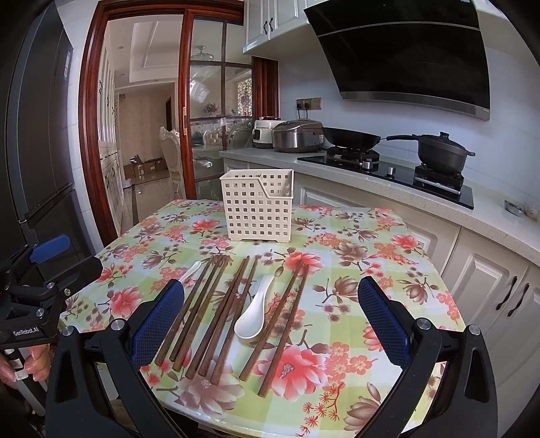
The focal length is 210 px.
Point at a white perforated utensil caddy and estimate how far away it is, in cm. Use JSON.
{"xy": [257, 196], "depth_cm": 42.2}
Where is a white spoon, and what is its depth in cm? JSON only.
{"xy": [248, 326], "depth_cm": 25.2}
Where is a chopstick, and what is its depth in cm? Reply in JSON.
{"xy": [267, 382], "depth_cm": 18.6}
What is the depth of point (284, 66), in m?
1.461
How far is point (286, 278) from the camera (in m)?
0.359
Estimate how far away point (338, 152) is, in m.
0.971
